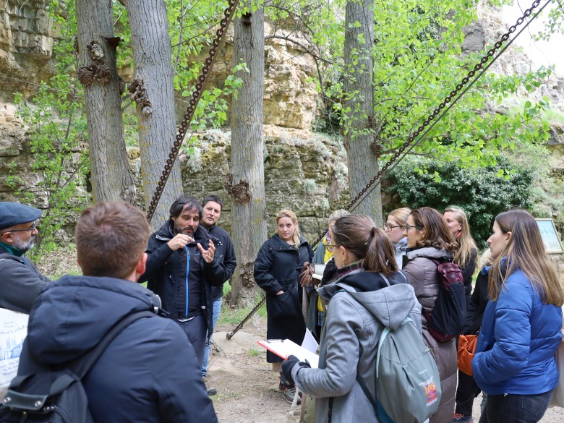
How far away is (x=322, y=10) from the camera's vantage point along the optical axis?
10.9 m

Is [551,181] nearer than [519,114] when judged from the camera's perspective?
No

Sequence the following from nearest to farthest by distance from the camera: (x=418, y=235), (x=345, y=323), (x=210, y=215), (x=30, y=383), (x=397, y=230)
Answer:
1. (x=30, y=383)
2. (x=345, y=323)
3. (x=418, y=235)
4. (x=397, y=230)
5. (x=210, y=215)

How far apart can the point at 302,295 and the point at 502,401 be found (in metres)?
2.78

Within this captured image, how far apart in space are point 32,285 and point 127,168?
3880 millimetres

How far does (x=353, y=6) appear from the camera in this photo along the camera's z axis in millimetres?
8673

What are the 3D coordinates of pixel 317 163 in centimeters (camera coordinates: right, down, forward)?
(111, -149, 1533)

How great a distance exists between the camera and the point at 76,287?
5.30 ft

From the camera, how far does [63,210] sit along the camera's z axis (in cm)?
1121

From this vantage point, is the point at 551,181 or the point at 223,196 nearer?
the point at 223,196

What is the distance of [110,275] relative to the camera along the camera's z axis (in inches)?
68.6

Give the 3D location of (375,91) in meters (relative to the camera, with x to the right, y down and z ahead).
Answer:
(1.73, -2.20, 9.11)

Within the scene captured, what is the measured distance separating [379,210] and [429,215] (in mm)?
5083

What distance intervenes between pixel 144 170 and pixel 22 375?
4.69 metres

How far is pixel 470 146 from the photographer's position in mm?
8950

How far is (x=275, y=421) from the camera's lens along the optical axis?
16.1 ft

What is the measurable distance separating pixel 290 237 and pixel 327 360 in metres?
3.40

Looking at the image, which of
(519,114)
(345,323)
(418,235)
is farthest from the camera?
(519,114)

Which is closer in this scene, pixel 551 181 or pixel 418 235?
pixel 418 235

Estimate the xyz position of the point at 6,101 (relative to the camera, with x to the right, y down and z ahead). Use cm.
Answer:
(-714, -285, 1338)

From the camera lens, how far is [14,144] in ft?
42.8

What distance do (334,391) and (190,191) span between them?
43.6 ft

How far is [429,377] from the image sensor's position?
223 centimetres
